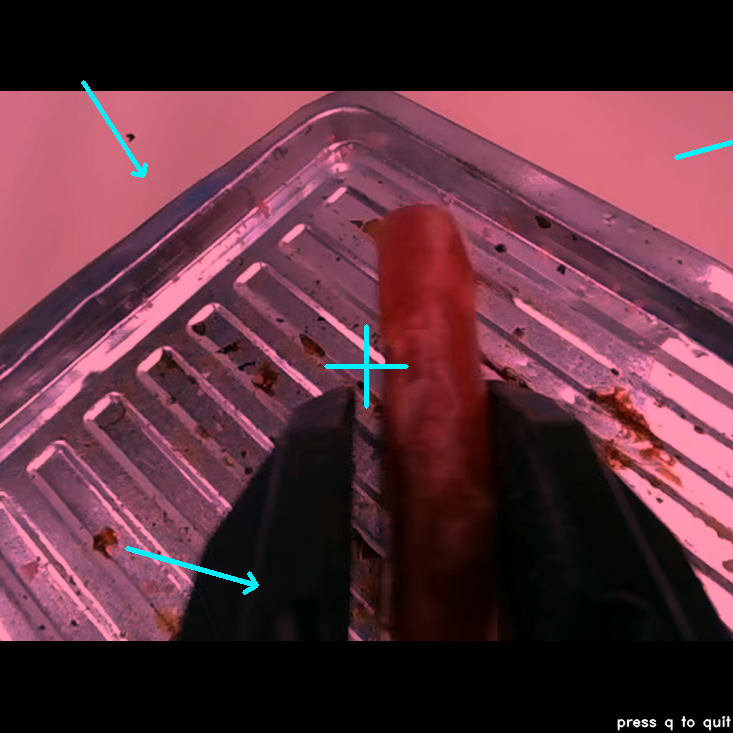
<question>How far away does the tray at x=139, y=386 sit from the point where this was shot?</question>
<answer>11.9 centimeters</answer>
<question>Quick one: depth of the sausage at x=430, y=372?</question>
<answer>9.4 centimeters</answer>
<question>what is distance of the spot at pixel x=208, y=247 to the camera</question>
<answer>13.0 centimeters</answer>
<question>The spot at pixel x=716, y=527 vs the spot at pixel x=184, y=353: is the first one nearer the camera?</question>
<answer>yes</answer>
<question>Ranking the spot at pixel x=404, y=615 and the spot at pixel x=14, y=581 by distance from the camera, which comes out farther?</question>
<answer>the spot at pixel x=14, y=581</answer>
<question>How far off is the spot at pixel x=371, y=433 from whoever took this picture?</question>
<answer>10.9 centimeters</answer>
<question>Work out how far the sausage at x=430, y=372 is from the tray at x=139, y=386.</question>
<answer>5.9 centimeters</answer>
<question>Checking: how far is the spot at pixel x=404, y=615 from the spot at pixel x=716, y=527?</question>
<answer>5.3 centimeters</answer>
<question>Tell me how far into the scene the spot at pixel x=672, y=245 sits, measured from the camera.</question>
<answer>10.8 centimeters</answer>
